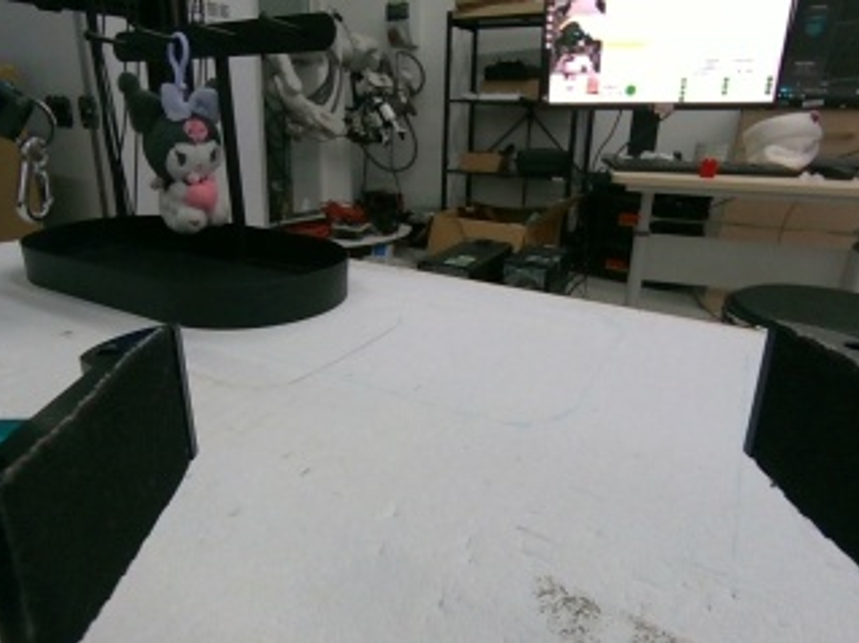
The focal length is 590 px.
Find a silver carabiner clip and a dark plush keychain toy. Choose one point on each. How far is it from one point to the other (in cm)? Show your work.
Silver carabiner clip: at (36, 154), depth ≈ 33.4 cm
Dark plush keychain toy: at (173, 117), depth ≈ 46.3 cm
Offset in the image plane ≈ 7.2 cm
Depth offset = 46.3 − 33.4 = 12.9 cm
Total distance = √(offset in the image plane² + depth offset²) = √(7.2² + 12.9²) = 14.8 cm
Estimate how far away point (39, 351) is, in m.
0.335
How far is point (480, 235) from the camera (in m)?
2.647
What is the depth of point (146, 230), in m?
0.573
